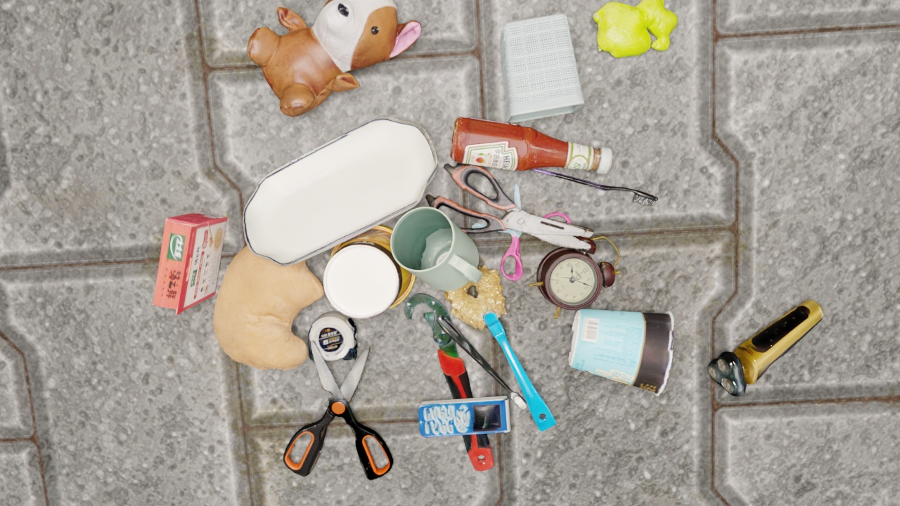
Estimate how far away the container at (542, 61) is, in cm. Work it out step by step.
Edges: (528, 19), (546, 117)
Real size: about 12.4 cm
Size in pixels = sqrt((546 - 528)^2 + (117 - 19)^2) = 100 px
Focal length: about 650 px
Distance = focal length * real size / size in pixels = 650 * 12.4 / 100 = 80.6 cm
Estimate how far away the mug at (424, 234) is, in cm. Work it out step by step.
Edges: (402, 215), (475, 282)
Real size: about 12.4 cm
Size in pixels = sqrt((475 - 402)^2 + (282 - 215)^2) = 99 px
Distance = focal length * real size / size in pixels = 650 * 12.4 / 99 = 81.4 cm
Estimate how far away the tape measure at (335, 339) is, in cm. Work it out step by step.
Edges: (332, 311), (332, 361)
Real size: about 6.9 cm
Size in pixels = 361 - 311 = 50 px
Distance = focal length * real size / size in pixels = 650 * 6.9 / 50 = 89.7 cm
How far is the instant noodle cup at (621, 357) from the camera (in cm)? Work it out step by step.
Edges: (569, 353), (672, 353)
Real size: about 13.6 cm
Size in pixels = 672 - 569 = 103 px
Distance = focal length * real size / size in pixels = 650 * 13.6 / 103 = 85.8 cm
